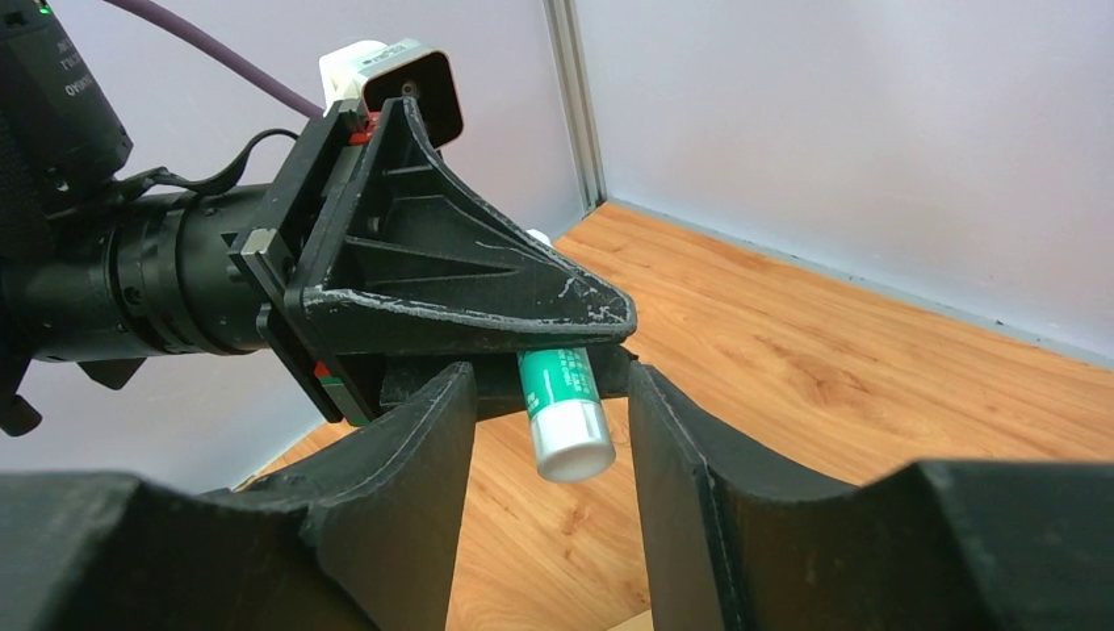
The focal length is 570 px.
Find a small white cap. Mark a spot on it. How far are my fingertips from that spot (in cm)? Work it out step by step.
Where the fingertips would meet: pixel (528, 380), depth ~ 14.9 cm
Small white cap: pixel (574, 450), depth ~ 13.6 cm
Ahead = object depth - fingertip depth = 13.6 - 14.9 = -1.3 cm
Right of the fingertips ~ 1.2 cm
Down from the fingertips ~ 1.5 cm
Total distance = sqrt(ahead**2 + right**2 + down**2) = sqrt((-1.3)**2 + 1.2**2 + 1.5**2) = 2.3 cm
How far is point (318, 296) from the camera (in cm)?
13.9
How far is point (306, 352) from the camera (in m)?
0.162
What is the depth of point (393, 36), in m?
0.623
